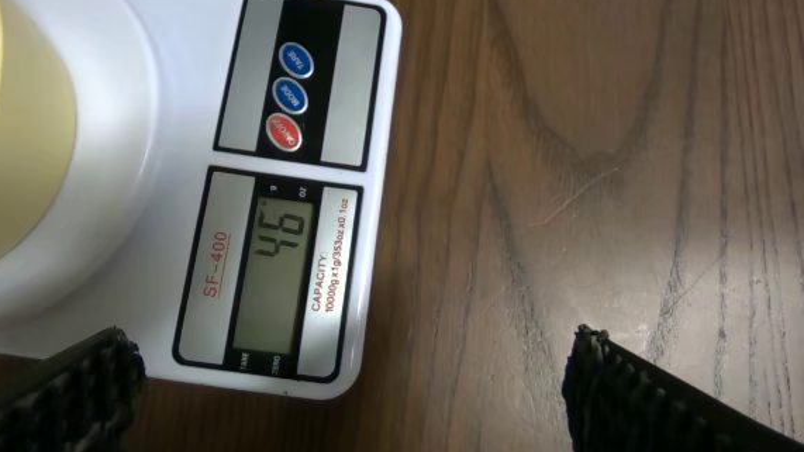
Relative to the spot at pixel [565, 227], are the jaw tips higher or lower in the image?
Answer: In the image, the jaw tips appear lower than the spot at pixel [565, 227].
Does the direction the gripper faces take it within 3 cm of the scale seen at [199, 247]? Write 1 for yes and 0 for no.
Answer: 0
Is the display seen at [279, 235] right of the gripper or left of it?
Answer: The side of the gripper that the display seen at [279, 235] is on is the left.
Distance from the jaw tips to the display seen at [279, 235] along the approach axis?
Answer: To be level with the display seen at [279, 235], the gripper must still advance 67 mm.
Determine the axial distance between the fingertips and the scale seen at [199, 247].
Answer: The approach depth from the fingertips to the scale seen at [199, 247] is about 64 mm.
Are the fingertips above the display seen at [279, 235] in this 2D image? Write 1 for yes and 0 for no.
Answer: 0.
